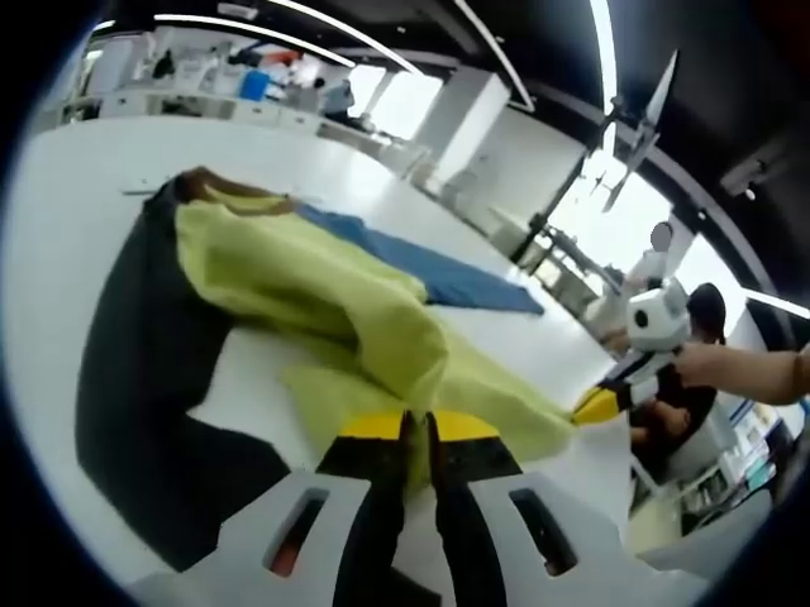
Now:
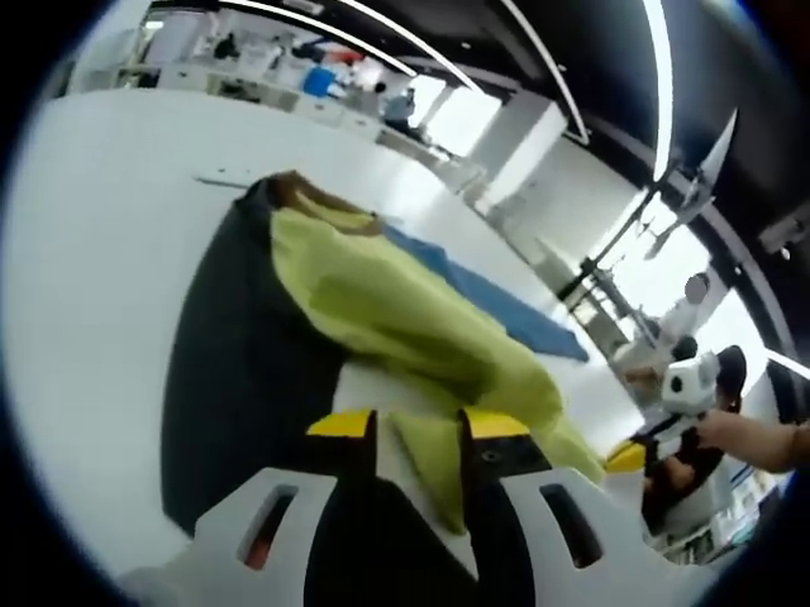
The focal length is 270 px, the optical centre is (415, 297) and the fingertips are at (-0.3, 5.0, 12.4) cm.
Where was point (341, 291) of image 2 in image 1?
[230, 265]
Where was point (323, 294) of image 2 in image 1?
[216, 270]
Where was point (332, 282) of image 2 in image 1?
[221, 258]
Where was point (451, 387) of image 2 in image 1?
[341, 343]
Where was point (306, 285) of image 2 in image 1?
[203, 266]
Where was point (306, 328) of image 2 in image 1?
[200, 301]
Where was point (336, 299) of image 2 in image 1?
[226, 273]
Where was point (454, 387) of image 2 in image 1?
[344, 343]
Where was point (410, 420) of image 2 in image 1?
[299, 376]
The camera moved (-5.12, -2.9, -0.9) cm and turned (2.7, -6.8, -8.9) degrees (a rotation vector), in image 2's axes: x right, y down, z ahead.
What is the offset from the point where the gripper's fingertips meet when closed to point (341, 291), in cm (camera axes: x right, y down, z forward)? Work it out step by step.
In image 1: (230, 265)
Lens distortion: too large to triangulate
Estimated depth ≈ 15.6 cm
Right of the camera = (x − centre x) × depth ÷ focal length = (341 − 415) × 15.6 ÷ 270 = -4.3 cm
Down from the camera = (y − centre y) × depth ÷ focal length = (291 − 297) × 15.6 ÷ 270 = -0.3 cm
From the fingertips = (right, down, depth) − fingertips = (-4.3, -0.3, 15.6) − (-0.3, 5.0, 12.4) = (-4.0, -5.3, 3.2) cm
Between the fingers? no
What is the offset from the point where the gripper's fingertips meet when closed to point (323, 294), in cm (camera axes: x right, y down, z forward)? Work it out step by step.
In image 1: (216, 270)
Lens distortion: too large to triangulate
Estimated depth ≈ 15.8 cm
Right of the camera ≈ -5.6 cm
Down from the camera ≈ -0.2 cm
From the fingertips = (right, down, depth) − fingertips = (-5.6, -0.2, 15.8) − (-0.3, 5.0, 12.4) = (-5.3, -5.2, 3.4) cm
Between the fingers? no
